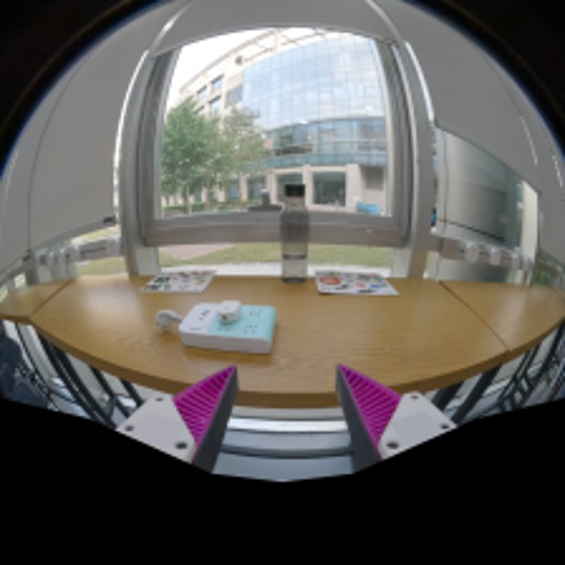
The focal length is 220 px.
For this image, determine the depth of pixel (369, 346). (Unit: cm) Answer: 33.1cm.
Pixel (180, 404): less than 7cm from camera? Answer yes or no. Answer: No.
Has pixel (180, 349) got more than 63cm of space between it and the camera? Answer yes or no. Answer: No.
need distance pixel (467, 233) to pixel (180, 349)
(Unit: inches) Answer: 66.0in.
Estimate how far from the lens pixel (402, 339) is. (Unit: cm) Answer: 34.0cm.
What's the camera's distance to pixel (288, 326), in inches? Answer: 15.5in.
